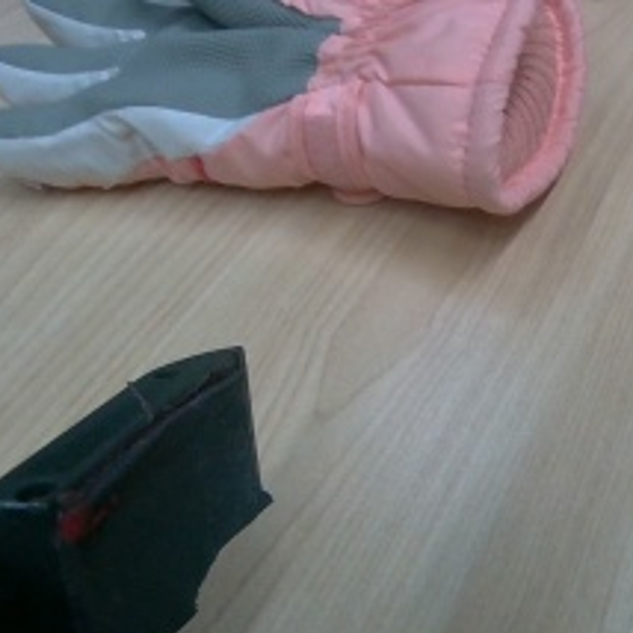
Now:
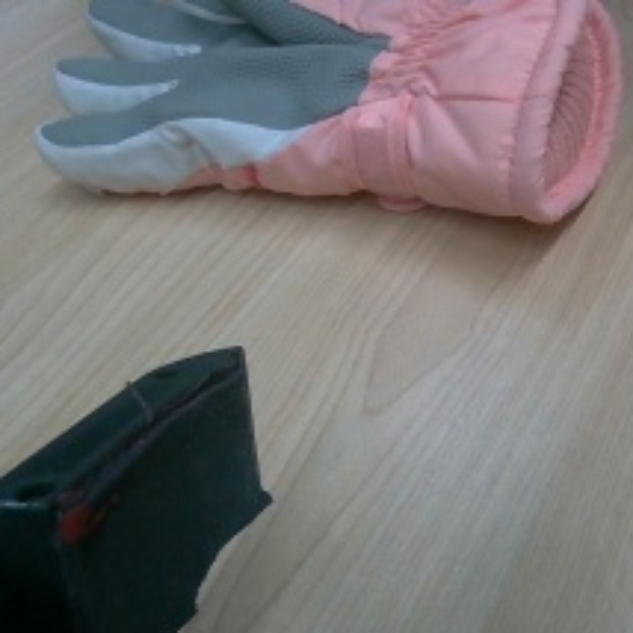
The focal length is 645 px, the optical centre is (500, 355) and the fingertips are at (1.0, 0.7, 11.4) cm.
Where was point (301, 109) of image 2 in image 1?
[248, 96]
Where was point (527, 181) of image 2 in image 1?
[483, 171]
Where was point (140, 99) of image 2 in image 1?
[80, 87]
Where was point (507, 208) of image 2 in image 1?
[463, 199]
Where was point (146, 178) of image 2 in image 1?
[87, 172]
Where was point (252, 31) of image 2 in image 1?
[198, 14]
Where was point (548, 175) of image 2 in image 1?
[506, 164]
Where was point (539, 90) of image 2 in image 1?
[493, 73]
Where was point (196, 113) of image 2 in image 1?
[138, 102]
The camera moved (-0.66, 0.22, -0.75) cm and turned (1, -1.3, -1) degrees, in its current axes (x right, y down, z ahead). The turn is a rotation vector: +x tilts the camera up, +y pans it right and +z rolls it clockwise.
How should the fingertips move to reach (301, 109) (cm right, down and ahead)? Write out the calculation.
Same point in image 1: (248, 96)
Lens distortion: small
Without the rotation = (248, 96) rotated by (-1, 1.3, 1) degrees = (271, 107)
Disparity in x = 271 − 301 = -30 px
Pixels from centre = 271 − 500 = -229 px
Depth = (focal length × move right − pixels from centre × move ahead) / disparity = (645 × (-0.66) − (-229) × (-0.75)) / (-30) = (-425.7 − 171.75) / (-30) = -597.45 / (-30) = 19.9 cm
Right of the camera = (x − centre x) × depth / focal length = (301 − 500) × 19.9 / 645 = -6.1 cm
Down from the camera = (y − centre y) × depth / focal length = (109 − 355) × 19.9 / 645 = -7.6 cm
From the fingertips = (right, down, depth) − fingertips = (-6.1, -7.6, 19.9) − (1.0, 0.7, 11.4) = (-7.1, -8.3, 8.5) cm
Between the fingers? no
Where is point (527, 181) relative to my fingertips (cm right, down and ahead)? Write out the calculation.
Same point in image 1: (483, 171)
Lens distortion: small
Without the rotation = (483, 171) rotated by (-1, 1.3, 1) degrees = (501, 183)
Disparity in x = 501 − 527 = -26 px
Pixels from centre = 501 − 500 = 1 px
Depth = (focal length × move right − pixels from centre × move ahead) / disparity = (645 × (-0.66) − 1 × (-0.75)) / (-26) = (-425.7 − (-0.75)) / (-26) = -424.95 / (-26) = 16.3 cm
Right of the camera = (x − centre x) × depth / focal length = (527 − 500) × 16.3 / 645 = 0.7 cm
Down from the camera = (y − centre y) × depth / focal length = (181 − 355) × 16.3 / 645 = -4.4 cm
From the fingertips = (right, down, depth) − fingertips = (0.7, -4.4, 16.3) − (1.0, 0.7, 11.4) = (-0.3, -5.1, 4.9) cm
Between the fingers? no
